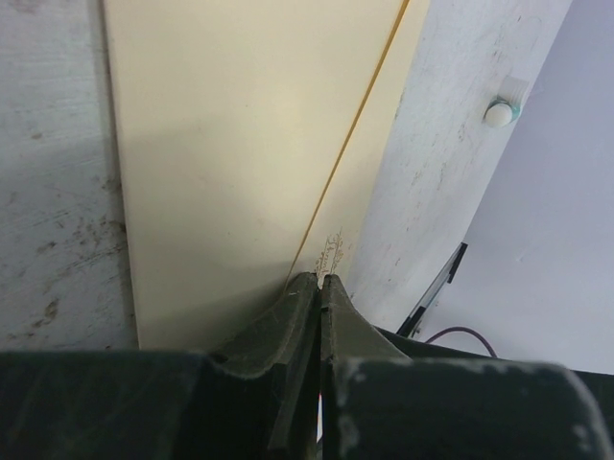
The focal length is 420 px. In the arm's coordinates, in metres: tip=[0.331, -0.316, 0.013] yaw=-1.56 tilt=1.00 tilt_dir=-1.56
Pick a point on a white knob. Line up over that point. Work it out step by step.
White knob: at (501, 112)
Going straight down, the gripper lands at: (305, 274)
Error right in the image: about 0.244 m
Error up in the image: about -0.066 m, ignoring height (the point only appears above the landing spot because of the viewpoint)
Image right, in the arm's axes = (cos(yaw), sin(yaw)) = (cos(-1.56), sin(-1.56)) = (0.011, -1.000)
Image up, in the arm's axes = (-sin(yaw), cos(yaw)) = (1.000, 0.011)
Move = error right * image right + error up * image up = 0.244 * (0.011, -1.000) + (-0.066) * (1.000, 0.011) = (-0.063, -0.245) m
Target = tip + move = (0.331, -0.316) + (-0.063, -0.245) = (0.268, -0.561) m
Length of the move = sqrt((-0.063)^2 + (-0.245)^2) = 0.253 m
Lined up before the move (within 0.02 m)? 0.253 >= 0.02, so no
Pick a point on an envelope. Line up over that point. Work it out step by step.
Envelope: at (217, 144)
Going straight down, the gripper lands at: (305, 274)
Error right in the image: about -0.023 m
Error up in the image: about 0.075 m
Image right, in the arm's axes = (cos(yaw), sin(yaw)) = (cos(-1.56), sin(-1.56)) = (0.011, -1.000)
Image up, in the arm's axes = (-sin(yaw), cos(yaw)) = (1.000, 0.011)
Move = error right * image right + error up * image up = -0.023 * (0.011, -1.000) + 0.075 * (1.000, 0.011) = (0.075, 0.024) m
Target = tip + move = (0.331, -0.316) + (0.075, 0.024) = (0.406, -0.292) m
Length of the move = sqrt(0.075^2 + 0.024^2) = 0.079 m
Lined up before the move (within 0.02 m)? 0.079 >= 0.02, so no
